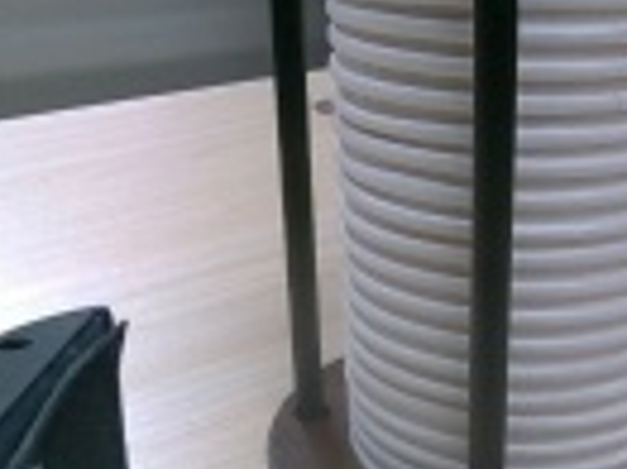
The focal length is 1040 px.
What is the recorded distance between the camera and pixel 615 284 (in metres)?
0.175

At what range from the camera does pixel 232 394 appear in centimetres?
26.6

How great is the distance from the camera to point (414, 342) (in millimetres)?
189

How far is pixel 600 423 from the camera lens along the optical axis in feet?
0.603

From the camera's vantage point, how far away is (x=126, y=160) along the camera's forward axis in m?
0.455

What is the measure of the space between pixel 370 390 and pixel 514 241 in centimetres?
5.0

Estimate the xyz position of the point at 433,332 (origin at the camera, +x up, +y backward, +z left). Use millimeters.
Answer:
(-18, -185, -22)

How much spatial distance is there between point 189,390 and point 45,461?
192 mm

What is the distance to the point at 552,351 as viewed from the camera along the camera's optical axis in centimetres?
17.8

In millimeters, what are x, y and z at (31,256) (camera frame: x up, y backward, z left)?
(-8, -356, 94)

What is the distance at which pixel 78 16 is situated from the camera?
1622 mm

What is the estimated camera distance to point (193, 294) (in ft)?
1.060

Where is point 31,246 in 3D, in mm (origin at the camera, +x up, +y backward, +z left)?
(-5, -362, 95)

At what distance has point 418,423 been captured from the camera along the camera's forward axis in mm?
195

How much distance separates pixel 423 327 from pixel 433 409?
16 millimetres
